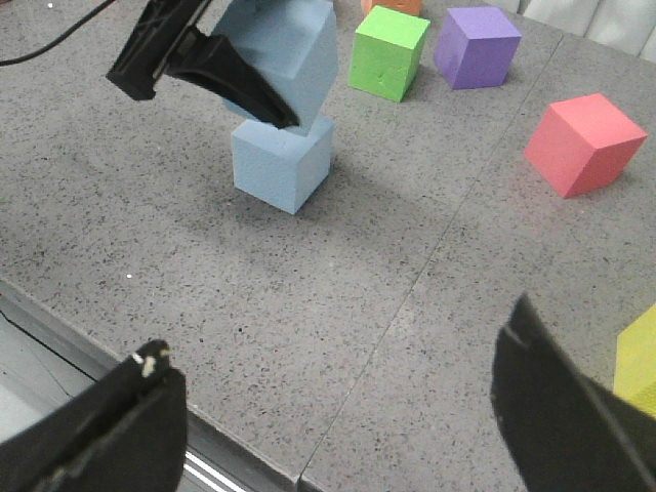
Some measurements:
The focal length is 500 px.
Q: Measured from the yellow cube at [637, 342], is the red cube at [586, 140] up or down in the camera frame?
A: up
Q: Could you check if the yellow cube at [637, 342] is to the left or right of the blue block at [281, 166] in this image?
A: right
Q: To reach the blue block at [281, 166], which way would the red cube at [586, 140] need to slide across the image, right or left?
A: left
